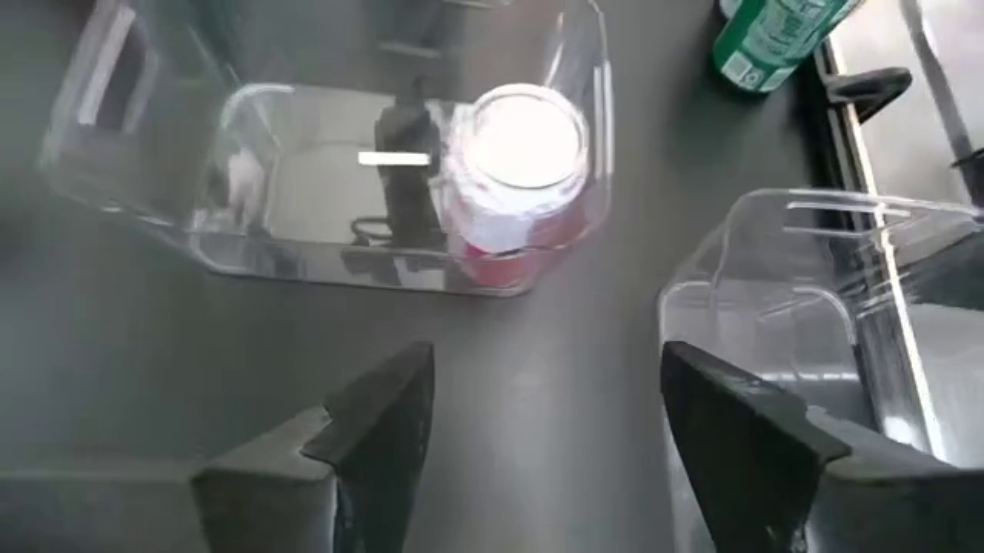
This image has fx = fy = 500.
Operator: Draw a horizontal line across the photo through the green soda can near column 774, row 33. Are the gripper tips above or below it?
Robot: below
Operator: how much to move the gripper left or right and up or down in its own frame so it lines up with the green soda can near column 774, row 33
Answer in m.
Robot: 0.185 m right; 0.096 m up
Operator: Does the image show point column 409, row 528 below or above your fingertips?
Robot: below
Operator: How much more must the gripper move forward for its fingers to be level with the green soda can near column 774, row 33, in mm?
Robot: 295 mm
